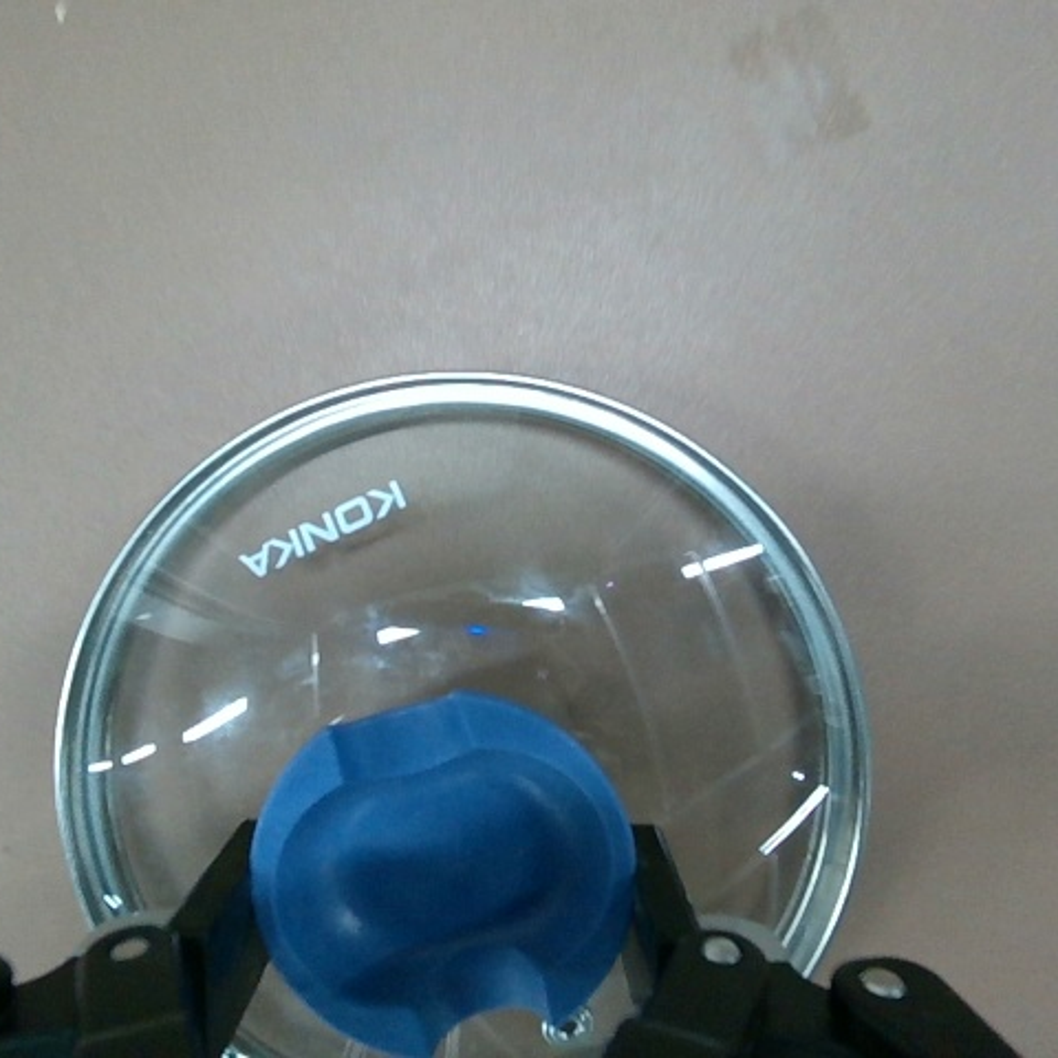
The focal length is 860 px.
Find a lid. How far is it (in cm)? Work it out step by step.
Position in the image: (424, 538)
Edge pixels: (80, 633), (858, 686)
Span in the image = √((858 - 80)² + (686 - 633)²) = 780 px
Physical span ≈ 15.2 cm
Distance = focal length × physical span / span in the image = 860 × 15.2 / 780 = 16.8 cm
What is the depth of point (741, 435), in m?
0.19
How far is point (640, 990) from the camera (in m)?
0.13
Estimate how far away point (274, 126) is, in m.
0.18
